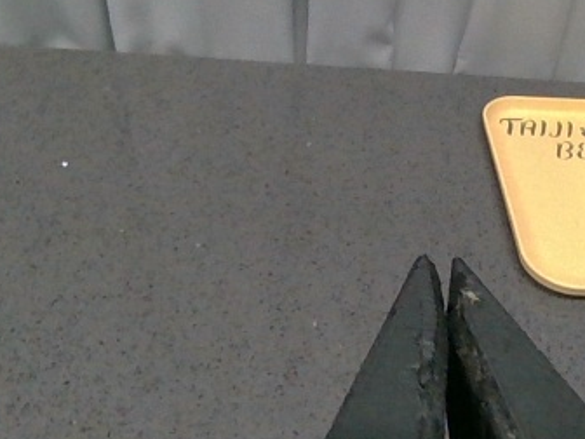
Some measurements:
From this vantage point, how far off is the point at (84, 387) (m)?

Depth: 0.398 metres.

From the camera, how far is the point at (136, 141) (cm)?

About 57.3 centimetres from the camera.

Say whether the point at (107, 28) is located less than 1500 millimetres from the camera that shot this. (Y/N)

Y

